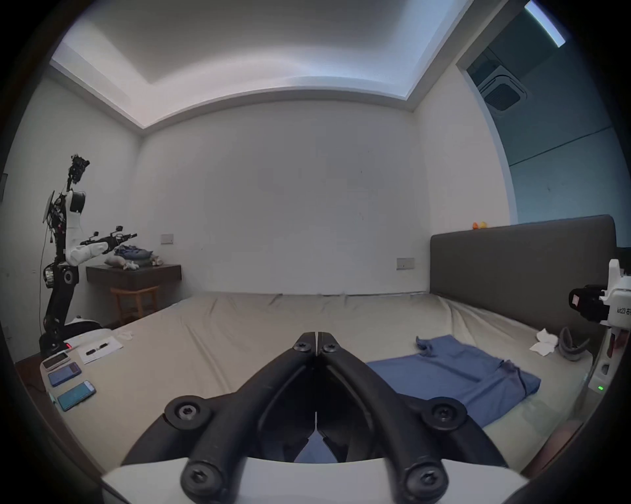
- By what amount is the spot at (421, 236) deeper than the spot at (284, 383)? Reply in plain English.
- The spot at (421, 236) is more remote from the camera than the spot at (284, 383) by 1.42 m.
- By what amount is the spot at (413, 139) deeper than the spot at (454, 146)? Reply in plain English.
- The spot at (413, 139) is more remote from the camera than the spot at (454, 146) by 0.44 m.
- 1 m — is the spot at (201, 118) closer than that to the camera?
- no
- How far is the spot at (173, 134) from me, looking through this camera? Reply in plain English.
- The camera is separated from the spot at (173, 134) by 1.41 m.
